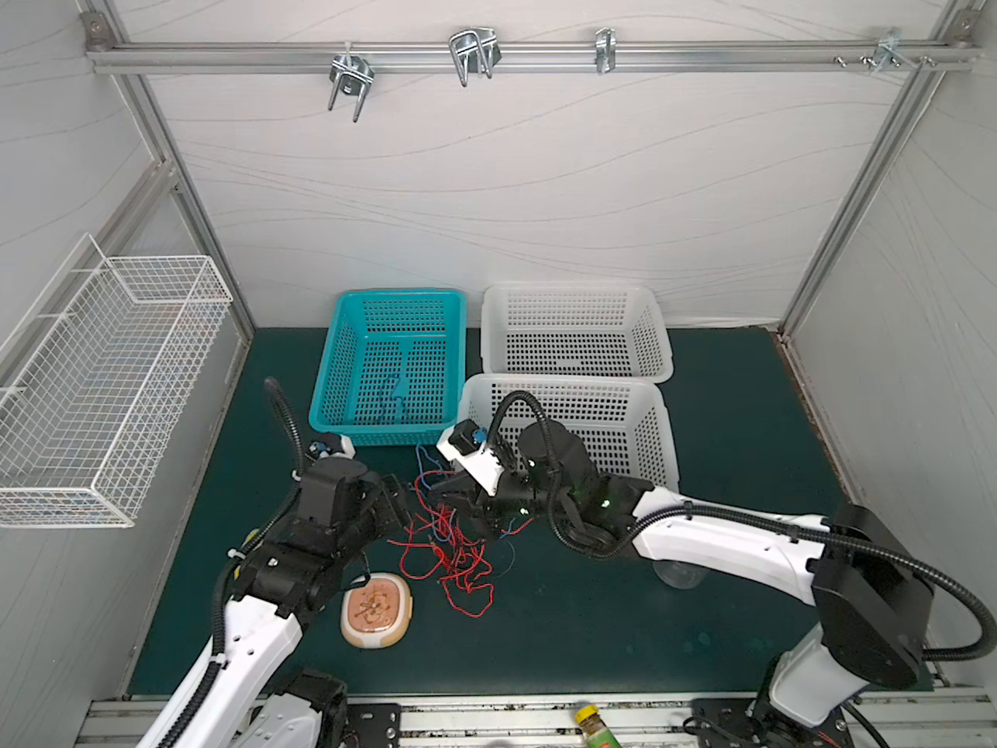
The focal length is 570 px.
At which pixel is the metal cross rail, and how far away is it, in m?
(101, 57), 0.789 m
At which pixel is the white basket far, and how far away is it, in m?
(608, 331), 1.233 m
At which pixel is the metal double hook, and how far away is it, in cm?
(474, 50), 77.9 cm
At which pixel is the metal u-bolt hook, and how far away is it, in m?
(353, 74), 0.832 m
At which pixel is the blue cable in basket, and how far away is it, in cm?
(411, 389), 113.4 cm
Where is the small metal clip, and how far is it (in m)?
(605, 54), 0.803 m
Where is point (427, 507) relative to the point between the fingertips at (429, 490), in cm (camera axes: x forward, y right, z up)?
7.0, -1.1, -3.7
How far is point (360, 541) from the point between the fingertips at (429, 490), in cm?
12.8
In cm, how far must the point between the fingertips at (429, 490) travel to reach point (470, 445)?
13.5
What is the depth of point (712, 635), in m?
0.835
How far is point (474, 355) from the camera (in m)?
1.069
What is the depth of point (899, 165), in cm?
95.2
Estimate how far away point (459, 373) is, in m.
1.033
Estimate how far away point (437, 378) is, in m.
1.157
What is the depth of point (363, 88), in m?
0.804
